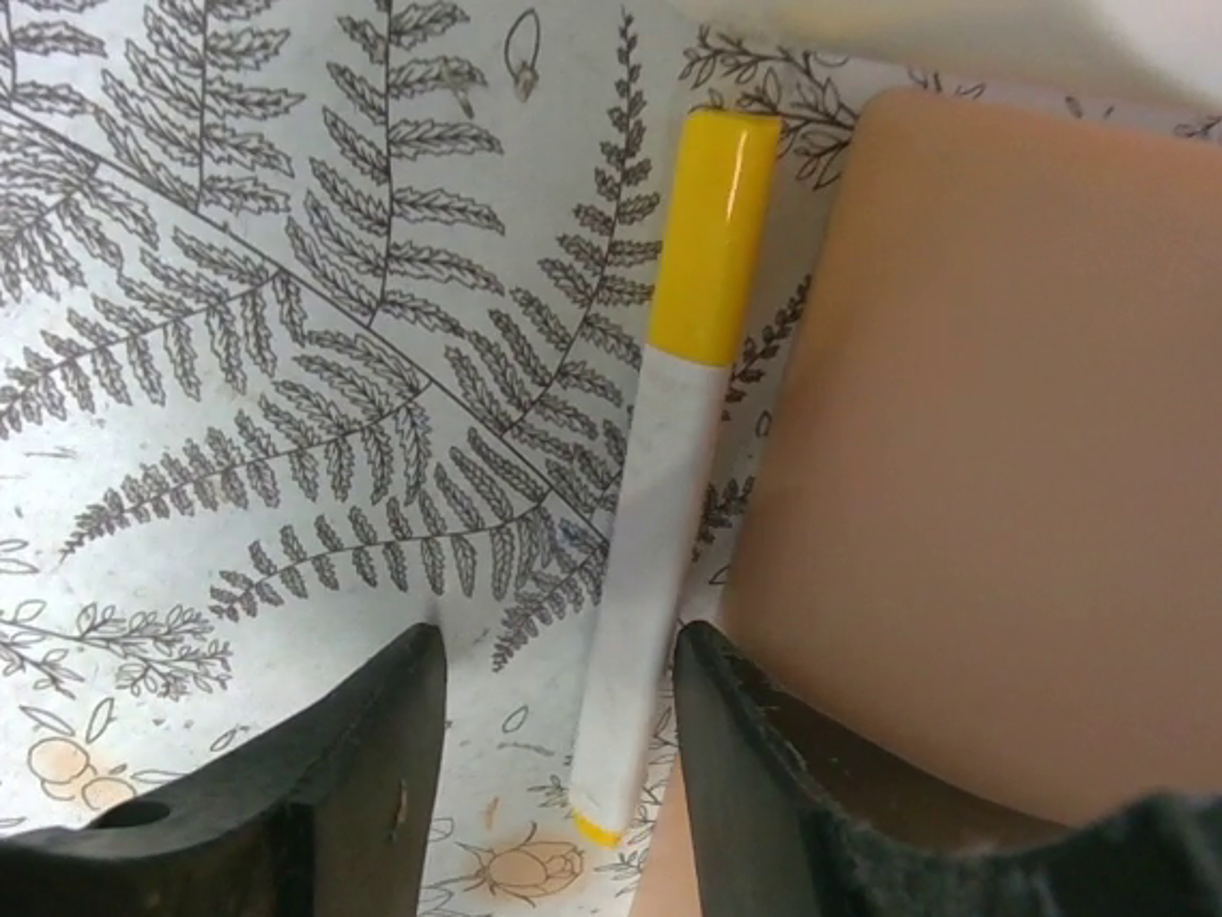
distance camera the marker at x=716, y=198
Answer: Around 11.5 centimetres.
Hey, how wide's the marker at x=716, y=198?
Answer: 1.2 centimetres
